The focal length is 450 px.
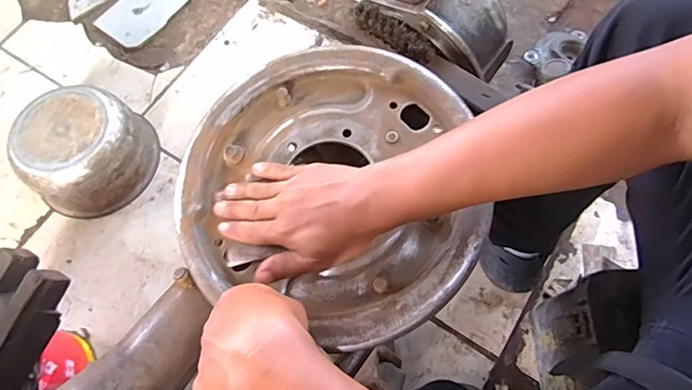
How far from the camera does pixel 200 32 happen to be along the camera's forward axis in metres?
0.988

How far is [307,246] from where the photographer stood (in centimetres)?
38.0

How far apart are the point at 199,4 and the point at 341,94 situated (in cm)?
70.2

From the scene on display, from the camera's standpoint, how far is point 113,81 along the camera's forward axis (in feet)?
3.109

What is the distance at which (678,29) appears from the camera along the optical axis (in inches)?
15.83

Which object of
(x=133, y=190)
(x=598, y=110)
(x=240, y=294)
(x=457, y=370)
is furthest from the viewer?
(x=133, y=190)

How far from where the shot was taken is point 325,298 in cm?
41.4

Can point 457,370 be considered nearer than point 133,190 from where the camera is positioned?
Yes

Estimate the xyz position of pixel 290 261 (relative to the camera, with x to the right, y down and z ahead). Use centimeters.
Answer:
(-4.8, 5.7, 39.3)

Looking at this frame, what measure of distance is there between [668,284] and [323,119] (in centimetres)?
35.0

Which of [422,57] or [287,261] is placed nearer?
[287,261]

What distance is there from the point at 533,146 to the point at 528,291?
0.473 metres

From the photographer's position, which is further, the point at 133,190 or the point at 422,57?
the point at 133,190

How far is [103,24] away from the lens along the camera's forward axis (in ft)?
3.288

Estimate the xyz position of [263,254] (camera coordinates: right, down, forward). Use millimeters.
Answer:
(-78, 56, 425)

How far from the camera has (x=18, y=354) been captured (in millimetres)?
564

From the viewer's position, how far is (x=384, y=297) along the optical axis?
0.406 metres

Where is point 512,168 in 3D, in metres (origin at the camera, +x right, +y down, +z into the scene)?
(0.117, -0.019, 0.319)

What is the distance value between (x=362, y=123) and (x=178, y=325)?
0.867ft

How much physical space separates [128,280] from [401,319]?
0.590 meters

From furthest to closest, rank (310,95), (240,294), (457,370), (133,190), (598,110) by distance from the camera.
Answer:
1. (133,190)
2. (457,370)
3. (310,95)
4. (240,294)
5. (598,110)

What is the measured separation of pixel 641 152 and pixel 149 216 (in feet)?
2.522

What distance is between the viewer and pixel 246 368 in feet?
0.835
